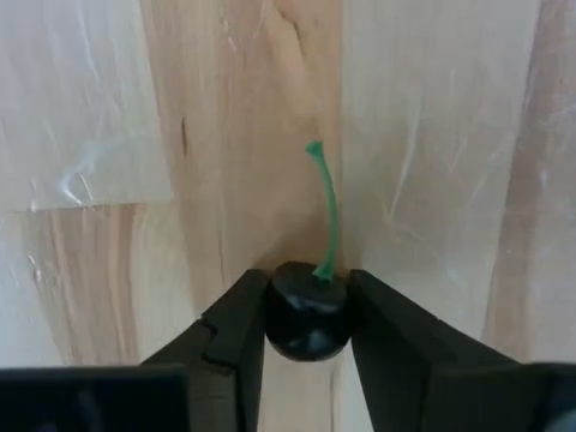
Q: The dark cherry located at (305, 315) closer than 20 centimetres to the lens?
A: Yep
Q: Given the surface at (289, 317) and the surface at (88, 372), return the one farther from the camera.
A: The surface at (289, 317)
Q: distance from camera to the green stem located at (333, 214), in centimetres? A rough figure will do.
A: ~10 centimetres
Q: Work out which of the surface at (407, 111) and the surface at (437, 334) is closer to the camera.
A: The surface at (437, 334)
